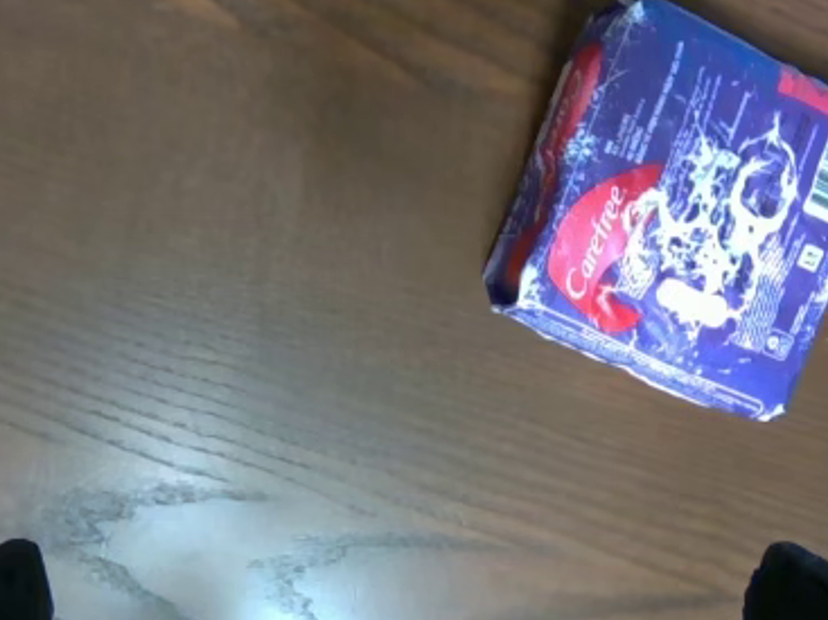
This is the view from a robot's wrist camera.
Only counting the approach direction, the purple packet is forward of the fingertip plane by 0.172 m.
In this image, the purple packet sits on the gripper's right.
